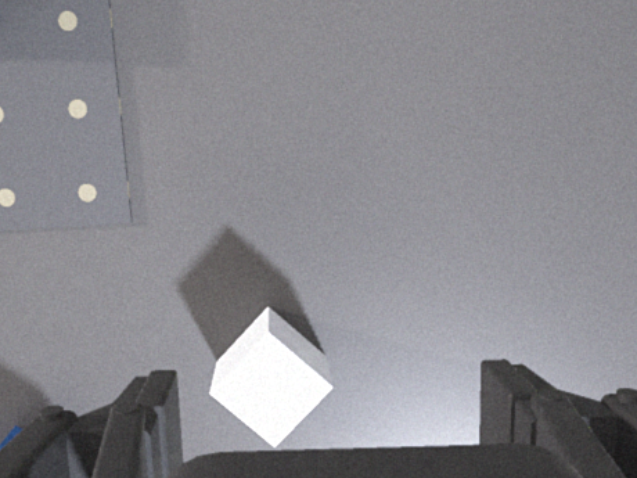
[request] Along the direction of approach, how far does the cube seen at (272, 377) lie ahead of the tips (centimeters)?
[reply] 8.6 cm.
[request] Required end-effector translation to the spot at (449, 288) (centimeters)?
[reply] Right: 5.8 cm, up: 0.1 cm and forward: 11.9 cm.
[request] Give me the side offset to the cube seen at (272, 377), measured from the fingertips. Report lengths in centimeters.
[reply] Left: 1.4 cm.
